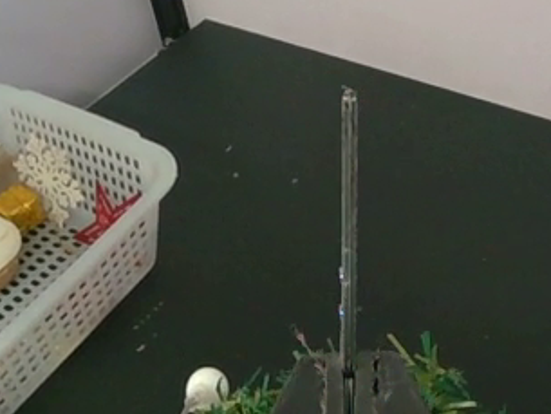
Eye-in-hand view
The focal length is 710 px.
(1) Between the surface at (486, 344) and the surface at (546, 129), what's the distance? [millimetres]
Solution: 248
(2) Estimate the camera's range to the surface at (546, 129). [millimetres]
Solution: 655
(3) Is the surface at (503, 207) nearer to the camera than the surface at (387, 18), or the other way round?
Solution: surface at (503, 207)
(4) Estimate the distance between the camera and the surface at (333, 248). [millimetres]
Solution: 597
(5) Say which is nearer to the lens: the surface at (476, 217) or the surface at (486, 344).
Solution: surface at (486, 344)
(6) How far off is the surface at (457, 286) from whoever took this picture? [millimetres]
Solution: 551
